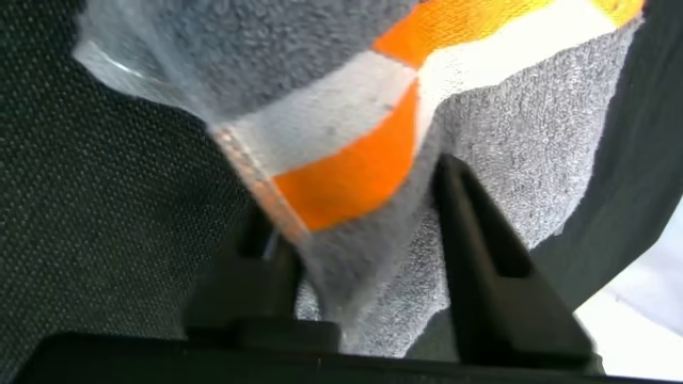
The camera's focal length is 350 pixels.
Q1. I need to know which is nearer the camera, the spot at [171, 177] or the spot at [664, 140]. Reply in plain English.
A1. Pretty sure it's the spot at [171, 177].

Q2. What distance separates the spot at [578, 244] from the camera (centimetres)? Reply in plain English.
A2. Estimated at 29.4 cm.

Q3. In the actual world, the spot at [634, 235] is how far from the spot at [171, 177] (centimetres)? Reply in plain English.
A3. Approximately 48.1 cm.

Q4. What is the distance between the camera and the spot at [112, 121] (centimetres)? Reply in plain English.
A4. Roughly 7.8 cm from the viewpoint.

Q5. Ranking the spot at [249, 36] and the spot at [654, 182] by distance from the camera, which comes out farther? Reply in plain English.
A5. The spot at [654, 182], by depth.

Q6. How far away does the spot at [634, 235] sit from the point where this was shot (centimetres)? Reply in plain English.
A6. I'd estimate 38.2 cm.

